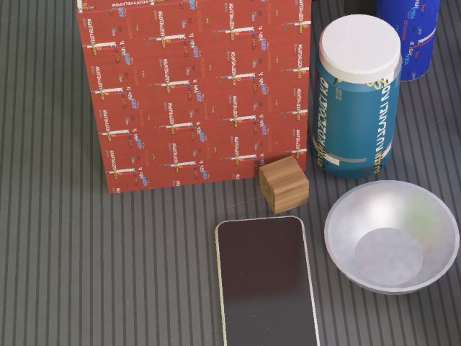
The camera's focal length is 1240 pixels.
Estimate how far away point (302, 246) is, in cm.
100.4
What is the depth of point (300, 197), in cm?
102.8
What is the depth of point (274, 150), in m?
1.030
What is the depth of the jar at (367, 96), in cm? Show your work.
True size: about 6.6 cm
Edges: (314, 95), (397, 98)
Size in the image = sqrt((397 - 314)^2 + (98 - 95)^2) = 83 px
Distance = focal length * true size / size in the image = 1240 * 6.6 / 83 = 98.6 cm
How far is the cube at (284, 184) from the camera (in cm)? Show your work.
True size: about 4.1 cm
Edges: (275, 161), (293, 207)
Size in the image = sqrt((293 - 275)^2 + (207 - 161)^2) = 49 px
Distance = focal length * true size / size in the image = 1240 * 4.1 / 49 = 103.8 cm
